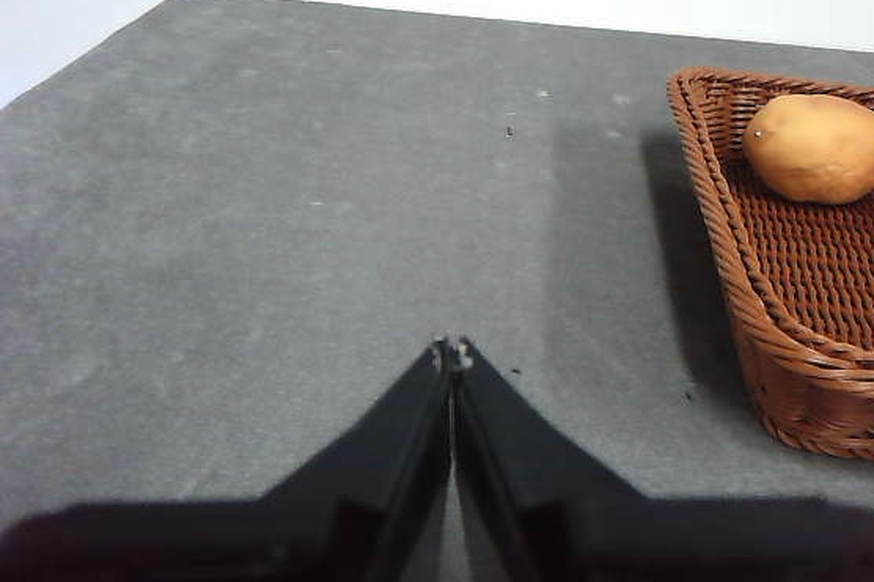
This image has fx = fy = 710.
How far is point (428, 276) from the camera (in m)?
0.354
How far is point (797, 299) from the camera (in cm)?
34.5
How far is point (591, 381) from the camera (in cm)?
30.1
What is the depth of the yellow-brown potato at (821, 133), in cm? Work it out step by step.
Physical size ≈ 6.2 cm
Edge pixels: (821, 95), (821, 202)
Size in pixels = 202 − 95 = 107 px
Depth = focal length × physical size / size in pixels = 710 × 6.2 / 107 = 41.1 cm
